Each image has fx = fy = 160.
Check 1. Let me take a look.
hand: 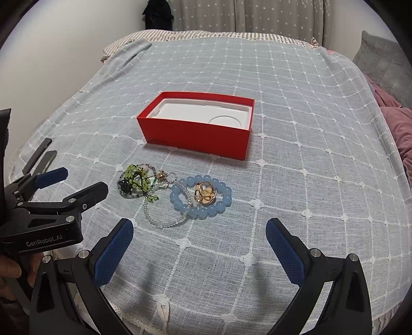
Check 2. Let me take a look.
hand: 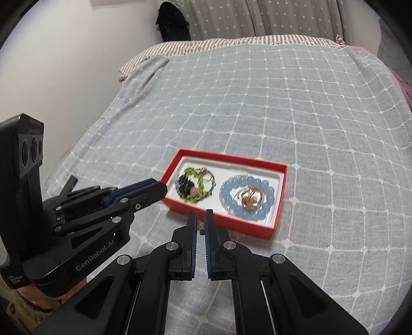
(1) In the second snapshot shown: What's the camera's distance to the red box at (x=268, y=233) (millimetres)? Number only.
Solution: 170
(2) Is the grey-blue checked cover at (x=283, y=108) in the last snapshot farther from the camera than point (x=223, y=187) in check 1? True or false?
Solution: True.
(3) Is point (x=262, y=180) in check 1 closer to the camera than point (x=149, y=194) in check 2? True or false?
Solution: False.
